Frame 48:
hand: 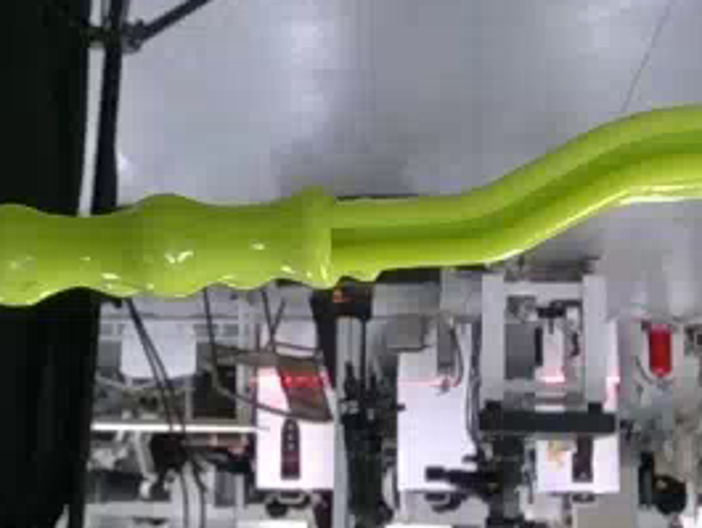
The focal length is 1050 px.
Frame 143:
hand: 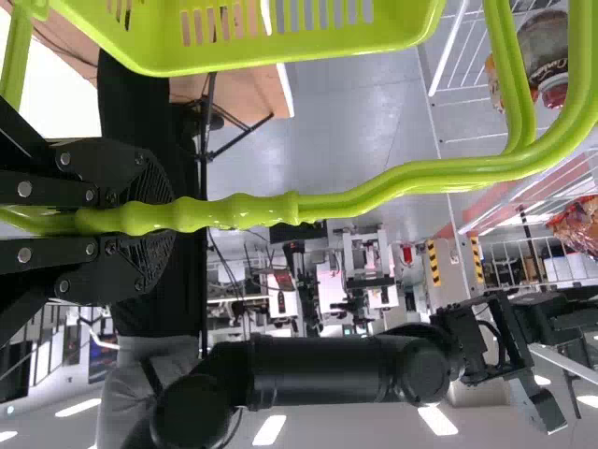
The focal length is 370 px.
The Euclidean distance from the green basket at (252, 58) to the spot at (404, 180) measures 0.245 m.
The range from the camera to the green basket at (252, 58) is 0.346 m.
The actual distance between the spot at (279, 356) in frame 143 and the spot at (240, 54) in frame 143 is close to 0.316 m.
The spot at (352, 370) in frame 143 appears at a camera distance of 0.408 m.
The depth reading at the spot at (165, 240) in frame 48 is 0.153 m.
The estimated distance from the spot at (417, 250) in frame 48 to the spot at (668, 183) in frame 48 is 0.045 m.
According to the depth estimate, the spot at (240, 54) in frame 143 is 0.346 m from the camera.
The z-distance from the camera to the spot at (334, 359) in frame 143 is 0.413 m.
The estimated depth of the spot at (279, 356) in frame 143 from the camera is 0.407 m.
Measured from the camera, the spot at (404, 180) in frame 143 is 0.163 m away.
